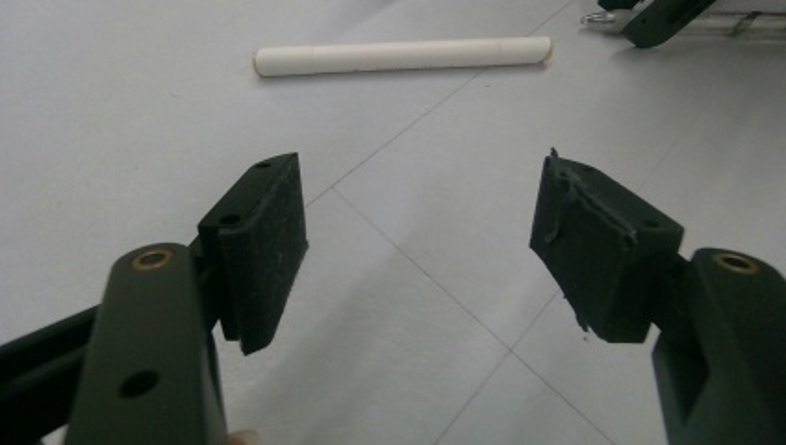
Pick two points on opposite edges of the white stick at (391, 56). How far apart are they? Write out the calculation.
True size ≈ 14.4 cm
Edge pixels: (253, 63), (551, 49)
Size in pixels = √((551 − 253)² + (63 − 49)²) = 298 px
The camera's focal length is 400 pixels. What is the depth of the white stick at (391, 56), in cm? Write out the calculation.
Distance from the camera = focal length × true size ÷ size in pixels = 400 × 14.4 ÷ 298 = 19.3 cm
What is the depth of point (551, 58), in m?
0.21
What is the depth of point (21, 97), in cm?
18.1
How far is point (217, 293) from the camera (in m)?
0.08
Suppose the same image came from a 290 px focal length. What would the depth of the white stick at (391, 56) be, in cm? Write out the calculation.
Distance from the camera = focal length × true size ÷ size in pixels = 290 × 14.4 ÷ 298 = 14.0 cm
